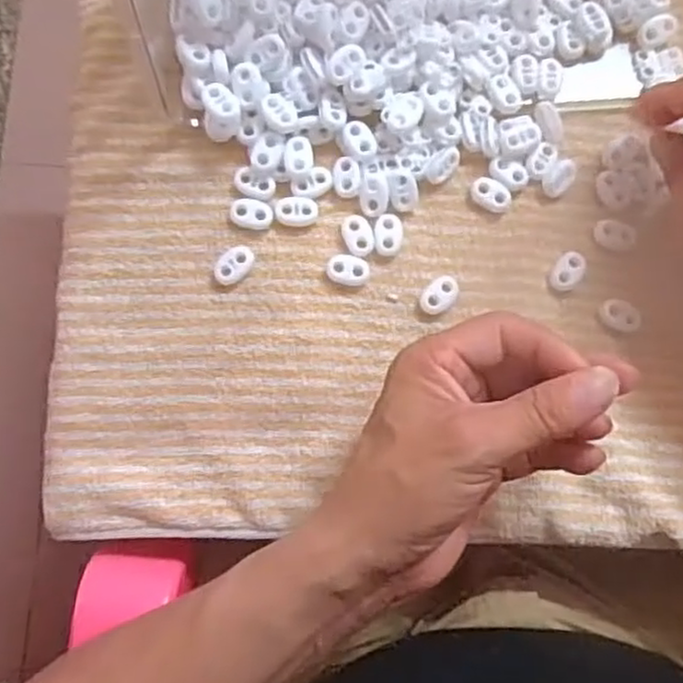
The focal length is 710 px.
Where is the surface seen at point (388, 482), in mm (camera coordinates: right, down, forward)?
(18, 54, 271)

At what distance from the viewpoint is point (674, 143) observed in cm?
35.2

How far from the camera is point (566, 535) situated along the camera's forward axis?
35.8cm

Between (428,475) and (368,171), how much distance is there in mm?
179

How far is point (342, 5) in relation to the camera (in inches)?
14.26

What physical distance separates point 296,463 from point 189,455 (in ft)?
0.177

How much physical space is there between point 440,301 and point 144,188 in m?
0.166

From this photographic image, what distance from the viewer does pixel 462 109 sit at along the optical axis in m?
0.379

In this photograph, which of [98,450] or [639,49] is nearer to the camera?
[98,450]

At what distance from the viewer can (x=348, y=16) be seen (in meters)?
0.362

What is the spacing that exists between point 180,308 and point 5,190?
2.151 ft

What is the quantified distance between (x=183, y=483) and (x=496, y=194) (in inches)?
8.67

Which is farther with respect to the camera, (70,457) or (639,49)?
(639,49)

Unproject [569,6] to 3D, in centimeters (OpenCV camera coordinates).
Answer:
(12.5, -18.4, 39.2)

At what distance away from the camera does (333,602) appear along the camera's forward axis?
283 millimetres

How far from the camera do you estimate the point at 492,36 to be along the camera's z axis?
1.261ft

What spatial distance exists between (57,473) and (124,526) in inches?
1.66

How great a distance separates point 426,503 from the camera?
0.264m

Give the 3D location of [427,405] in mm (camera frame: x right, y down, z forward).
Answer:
(34, 26, 284)

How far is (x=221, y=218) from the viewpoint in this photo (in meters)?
0.375
